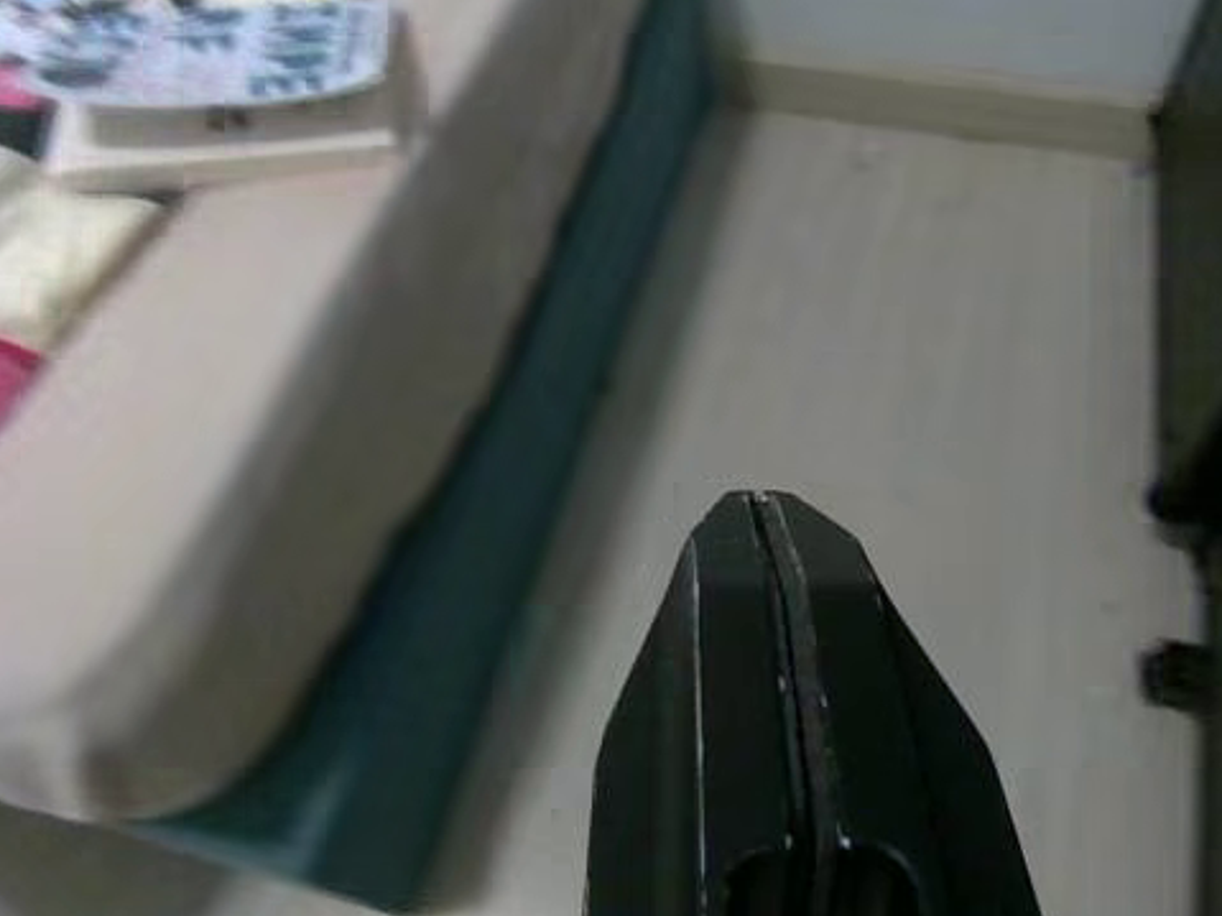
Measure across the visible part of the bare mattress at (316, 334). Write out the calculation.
Actual size: about 22.2 cm
Edge pixels: (171, 216), (454, 446)
Size in pixels = sqrt((454 - 171)^2 + (446 - 216)^2) = 365 px
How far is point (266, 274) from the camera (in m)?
0.594
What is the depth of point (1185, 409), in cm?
81.0
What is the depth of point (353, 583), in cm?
63.8
